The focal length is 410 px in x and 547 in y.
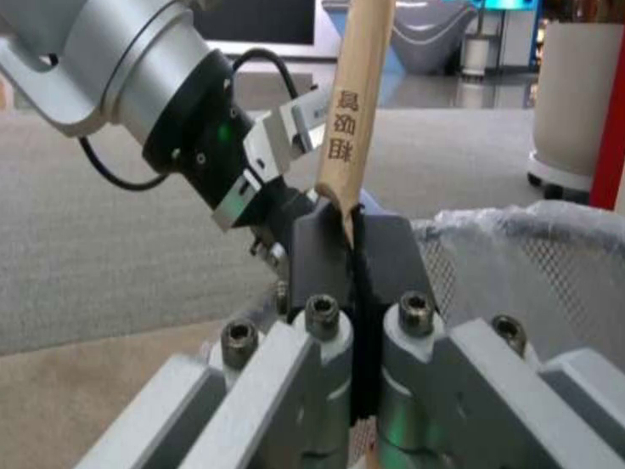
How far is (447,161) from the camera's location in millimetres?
2144

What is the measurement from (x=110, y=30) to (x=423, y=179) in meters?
1.758

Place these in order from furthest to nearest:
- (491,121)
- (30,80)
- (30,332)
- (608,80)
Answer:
(491,121) → (608,80) → (30,332) → (30,80)

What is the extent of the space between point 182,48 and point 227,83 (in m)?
0.029

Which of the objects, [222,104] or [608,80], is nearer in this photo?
[222,104]

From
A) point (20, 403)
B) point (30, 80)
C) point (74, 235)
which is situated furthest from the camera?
point (74, 235)

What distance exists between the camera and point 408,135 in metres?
2.600

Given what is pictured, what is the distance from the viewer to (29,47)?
210 millimetres

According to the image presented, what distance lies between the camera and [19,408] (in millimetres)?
605

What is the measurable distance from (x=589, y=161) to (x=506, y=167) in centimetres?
55.9

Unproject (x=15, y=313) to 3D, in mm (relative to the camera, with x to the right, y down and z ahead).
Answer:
(-601, 120, 824)

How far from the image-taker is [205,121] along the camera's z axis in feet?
0.749

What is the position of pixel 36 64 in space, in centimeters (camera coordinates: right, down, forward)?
(-14.6, -6.8, 21.1)

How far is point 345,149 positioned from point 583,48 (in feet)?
5.538

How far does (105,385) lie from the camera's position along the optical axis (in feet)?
2.137

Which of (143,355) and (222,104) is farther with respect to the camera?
(143,355)

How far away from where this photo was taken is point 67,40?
0.696 feet

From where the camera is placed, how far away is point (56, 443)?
1.824 ft

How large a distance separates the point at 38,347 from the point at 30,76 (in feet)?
2.215

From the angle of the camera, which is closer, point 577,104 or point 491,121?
point 577,104

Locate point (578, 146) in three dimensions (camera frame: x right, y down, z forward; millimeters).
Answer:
(981, -244, 1522)

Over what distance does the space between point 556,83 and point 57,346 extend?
5.593 feet

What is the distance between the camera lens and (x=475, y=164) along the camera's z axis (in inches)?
83.05
